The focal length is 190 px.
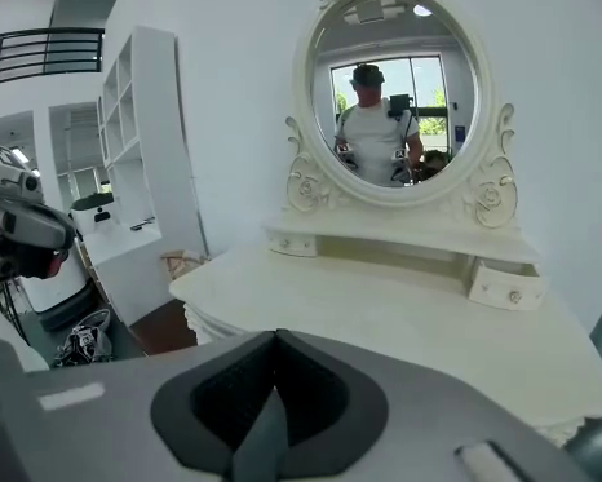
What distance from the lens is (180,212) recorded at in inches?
37.74

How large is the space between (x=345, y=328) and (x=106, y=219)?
7.349 feet

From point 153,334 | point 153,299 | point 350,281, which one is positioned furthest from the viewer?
point 153,299

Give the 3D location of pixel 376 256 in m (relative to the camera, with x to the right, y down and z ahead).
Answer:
(0.220, 0.045, 0.556)

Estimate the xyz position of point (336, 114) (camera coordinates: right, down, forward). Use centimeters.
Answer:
(11.5, -38.3, 53.5)

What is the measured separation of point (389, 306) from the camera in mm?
366

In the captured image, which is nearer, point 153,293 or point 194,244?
point 153,293

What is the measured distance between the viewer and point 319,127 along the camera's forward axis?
547mm

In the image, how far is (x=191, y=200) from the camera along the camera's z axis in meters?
1.015

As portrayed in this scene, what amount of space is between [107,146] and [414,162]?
73.39 inches

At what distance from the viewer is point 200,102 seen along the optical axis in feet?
2.514

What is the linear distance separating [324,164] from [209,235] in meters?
0.825

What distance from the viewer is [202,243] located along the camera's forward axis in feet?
3.634

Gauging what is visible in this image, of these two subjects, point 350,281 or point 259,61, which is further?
point 259,61

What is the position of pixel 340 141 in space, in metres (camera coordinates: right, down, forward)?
(0.123, -0.299, 0.553)

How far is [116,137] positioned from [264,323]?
5.636ft

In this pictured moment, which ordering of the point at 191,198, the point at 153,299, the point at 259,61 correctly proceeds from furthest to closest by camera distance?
the point at 191,198
the point at 153,299
the point at 259,61

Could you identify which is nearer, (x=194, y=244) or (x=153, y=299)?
(x=153, y=299)

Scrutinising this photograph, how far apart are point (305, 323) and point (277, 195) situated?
1.722ft

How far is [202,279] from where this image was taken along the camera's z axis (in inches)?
19.29

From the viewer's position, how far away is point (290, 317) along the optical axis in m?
0.361

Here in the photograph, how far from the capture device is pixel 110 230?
1140mm

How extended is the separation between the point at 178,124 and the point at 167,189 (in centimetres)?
37.6
